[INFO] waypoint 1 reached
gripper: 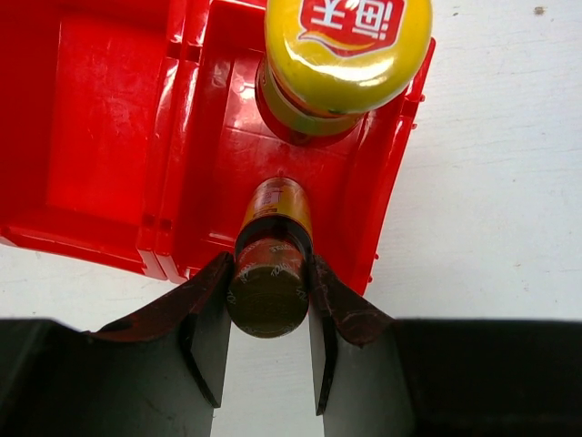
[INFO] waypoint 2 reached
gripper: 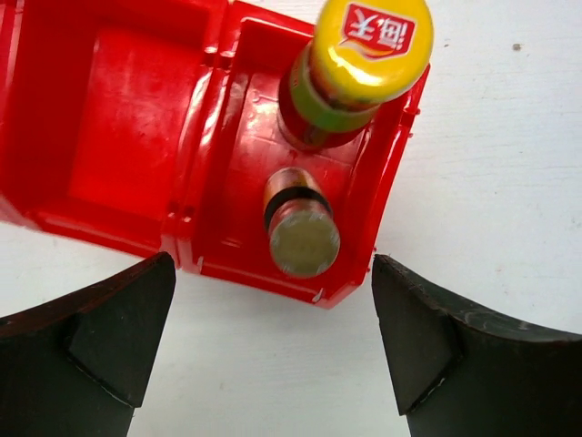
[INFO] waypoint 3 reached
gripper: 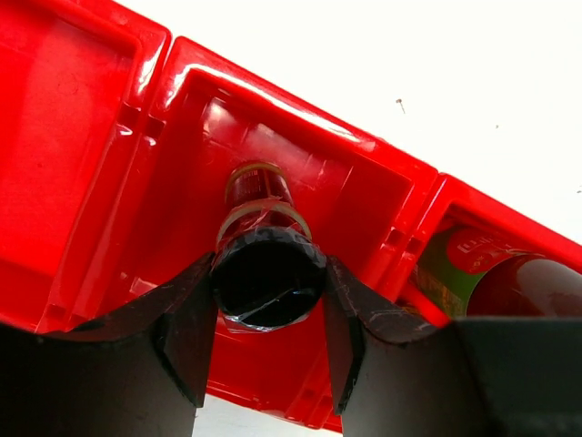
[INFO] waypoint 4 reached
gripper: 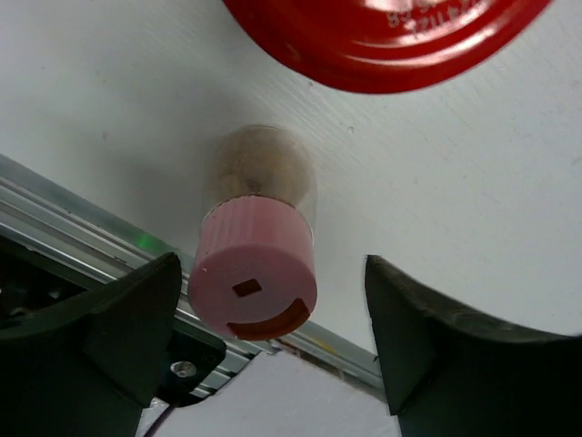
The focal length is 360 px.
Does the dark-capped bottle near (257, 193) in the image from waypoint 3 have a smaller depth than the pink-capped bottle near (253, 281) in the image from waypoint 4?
no
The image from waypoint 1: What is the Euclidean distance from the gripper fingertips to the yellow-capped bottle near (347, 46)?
roughly 9.7 centimeters
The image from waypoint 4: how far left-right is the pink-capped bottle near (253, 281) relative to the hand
left 0.5 centimeters
